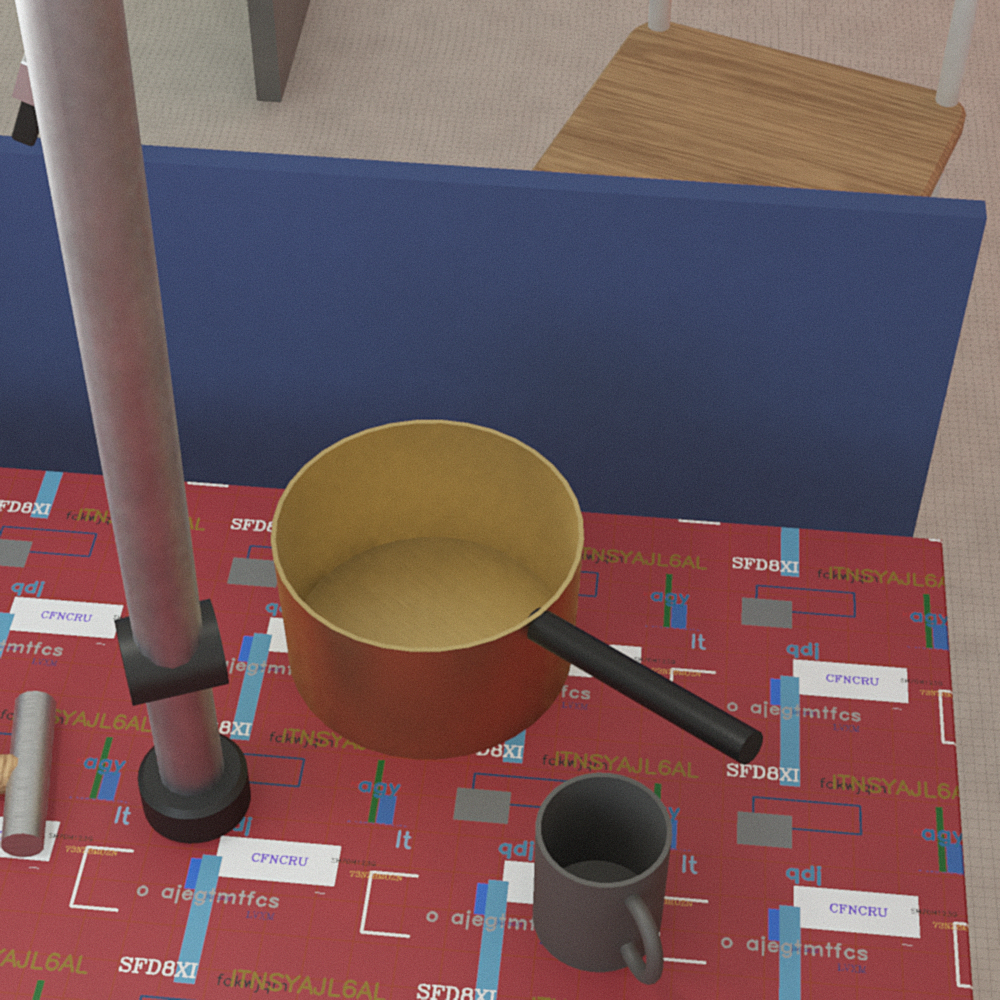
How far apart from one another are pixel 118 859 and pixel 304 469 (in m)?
0.276

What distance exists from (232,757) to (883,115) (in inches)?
59.10

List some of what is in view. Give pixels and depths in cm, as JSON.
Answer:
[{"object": "hammer", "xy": [27, 775], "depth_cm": 128.1}, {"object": "pot", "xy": [444, 578], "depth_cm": 142.4}]

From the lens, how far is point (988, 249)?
3028 millimetres

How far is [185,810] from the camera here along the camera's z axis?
1.254m

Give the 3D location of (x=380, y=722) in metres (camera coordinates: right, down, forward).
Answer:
(-0.076, 0.142, 1.301)

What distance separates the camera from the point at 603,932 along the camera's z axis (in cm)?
118.6

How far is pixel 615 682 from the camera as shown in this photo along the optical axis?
1.216 metres

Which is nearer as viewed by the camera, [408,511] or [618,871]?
[618,871]

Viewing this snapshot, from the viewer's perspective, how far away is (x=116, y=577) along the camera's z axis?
142.8 cm

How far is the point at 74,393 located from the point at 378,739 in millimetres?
491

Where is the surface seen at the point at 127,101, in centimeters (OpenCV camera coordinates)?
(-14.7, -15.7, 80.5)

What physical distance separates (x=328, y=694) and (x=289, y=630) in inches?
1.89

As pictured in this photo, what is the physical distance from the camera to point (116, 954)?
1.224m

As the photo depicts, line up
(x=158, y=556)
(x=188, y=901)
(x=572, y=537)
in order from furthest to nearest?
(x=572, y=537), (x=188, y=901), (x=158, y=556)

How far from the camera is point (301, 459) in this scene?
5.517 feet

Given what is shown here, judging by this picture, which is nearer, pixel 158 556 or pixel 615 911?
pixel 158 556

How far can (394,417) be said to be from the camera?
5.365 ft
